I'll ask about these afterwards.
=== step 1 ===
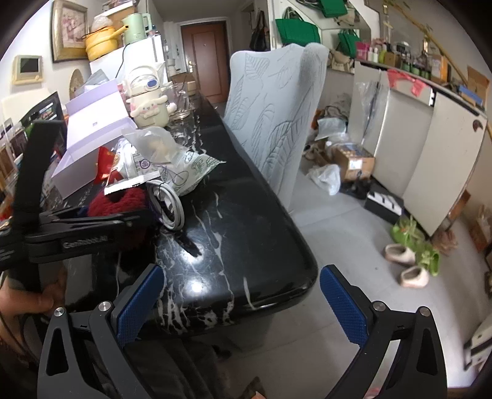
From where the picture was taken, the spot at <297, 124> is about thirty centimetres away.
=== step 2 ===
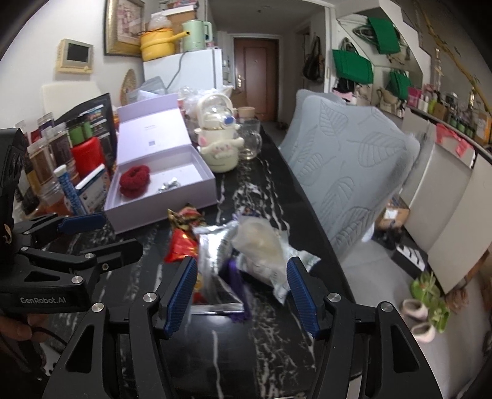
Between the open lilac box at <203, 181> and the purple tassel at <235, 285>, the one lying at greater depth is the open lilac box.
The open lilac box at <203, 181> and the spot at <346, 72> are one hundred eighty-two centimetres apart.
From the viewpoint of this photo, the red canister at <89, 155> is thirty-seven centimetres away.
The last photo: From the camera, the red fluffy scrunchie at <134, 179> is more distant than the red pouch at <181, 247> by fourteen centimetres.
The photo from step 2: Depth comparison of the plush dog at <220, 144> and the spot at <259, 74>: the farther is the spot at <259, 74>.
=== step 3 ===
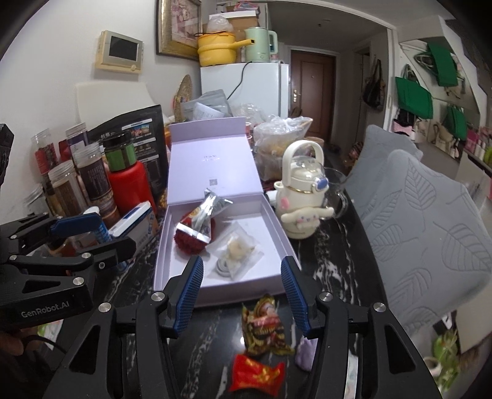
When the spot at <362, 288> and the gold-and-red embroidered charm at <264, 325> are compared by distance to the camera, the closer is the gold-and-red embroidered charm at <264, 325>.
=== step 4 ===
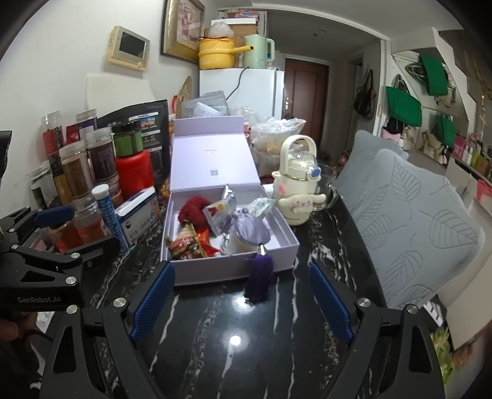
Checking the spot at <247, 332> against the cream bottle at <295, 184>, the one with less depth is the spot at <247, 332>.
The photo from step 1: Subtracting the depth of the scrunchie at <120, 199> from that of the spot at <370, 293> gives fifty-eight centimetres.
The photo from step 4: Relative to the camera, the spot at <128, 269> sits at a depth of thirty centimetres.
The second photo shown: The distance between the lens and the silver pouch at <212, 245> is twenty-two centimetres.
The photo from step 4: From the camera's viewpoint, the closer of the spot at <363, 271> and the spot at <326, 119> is the spot at <363, 271>.
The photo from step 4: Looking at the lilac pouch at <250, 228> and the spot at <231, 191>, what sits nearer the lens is the lilac pouch at <250, 228>.
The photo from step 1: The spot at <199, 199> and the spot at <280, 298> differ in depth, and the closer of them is the spot at <280, 298>.
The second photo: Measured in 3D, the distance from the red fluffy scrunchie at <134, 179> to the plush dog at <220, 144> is twenty-one centimetres.
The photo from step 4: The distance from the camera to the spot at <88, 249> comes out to ten centimetres.
